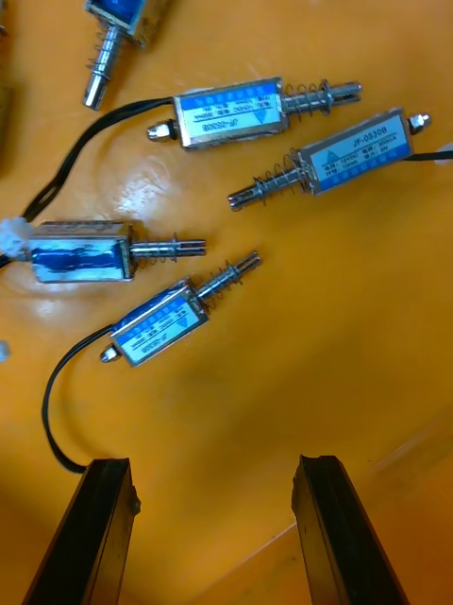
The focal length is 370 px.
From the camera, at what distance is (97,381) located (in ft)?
0.451

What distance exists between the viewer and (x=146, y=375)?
13.6 cm

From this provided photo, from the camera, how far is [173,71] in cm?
11.1

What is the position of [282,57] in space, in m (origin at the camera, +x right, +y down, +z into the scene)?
(0.019, -0.070, 0.109)

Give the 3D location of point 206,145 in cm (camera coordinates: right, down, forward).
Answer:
(-0.3, -4.1, 10.4)

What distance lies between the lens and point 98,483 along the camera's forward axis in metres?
0.090

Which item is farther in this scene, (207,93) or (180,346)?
(180,346)

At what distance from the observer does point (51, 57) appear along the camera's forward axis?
0.112 meters

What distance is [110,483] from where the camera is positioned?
9.0cm

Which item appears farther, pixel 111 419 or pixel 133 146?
pixel 111 419

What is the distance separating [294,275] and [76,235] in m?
0.070

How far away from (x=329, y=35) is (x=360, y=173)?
0.140 feet

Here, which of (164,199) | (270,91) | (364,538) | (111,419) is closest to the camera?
(364,538)

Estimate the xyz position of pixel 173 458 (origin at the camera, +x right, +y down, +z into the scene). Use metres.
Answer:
(-0.017, 0.065, 0.145)

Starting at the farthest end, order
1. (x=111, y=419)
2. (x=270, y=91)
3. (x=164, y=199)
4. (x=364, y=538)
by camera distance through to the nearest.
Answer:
(x=111, y=419) → (x=164, y=199) → (x=270, y=91) → (x=364, y=538)

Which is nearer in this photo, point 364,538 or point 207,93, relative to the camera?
point 364,538

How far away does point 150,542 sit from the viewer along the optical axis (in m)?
0.155

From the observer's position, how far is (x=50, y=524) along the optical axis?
0.504 ft

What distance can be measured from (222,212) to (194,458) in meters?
0.094

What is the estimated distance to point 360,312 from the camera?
12.8cm

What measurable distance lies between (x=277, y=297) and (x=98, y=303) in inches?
2.46

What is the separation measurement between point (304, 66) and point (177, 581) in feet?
0.670

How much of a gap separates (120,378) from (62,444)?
38 mm
